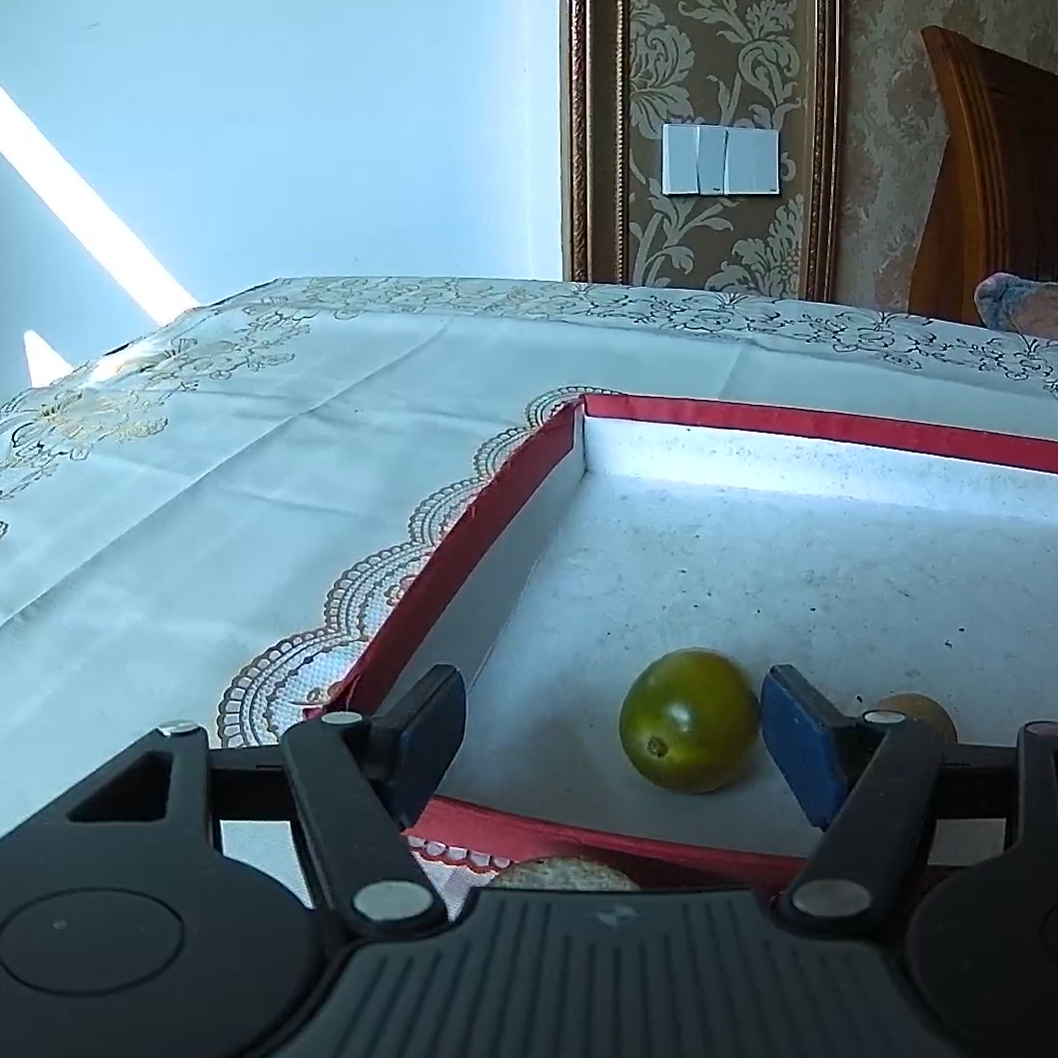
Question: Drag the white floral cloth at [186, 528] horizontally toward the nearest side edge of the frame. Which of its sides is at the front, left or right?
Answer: left

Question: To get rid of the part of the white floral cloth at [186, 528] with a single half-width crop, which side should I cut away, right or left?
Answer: left

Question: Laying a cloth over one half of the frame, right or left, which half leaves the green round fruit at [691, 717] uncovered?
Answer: left

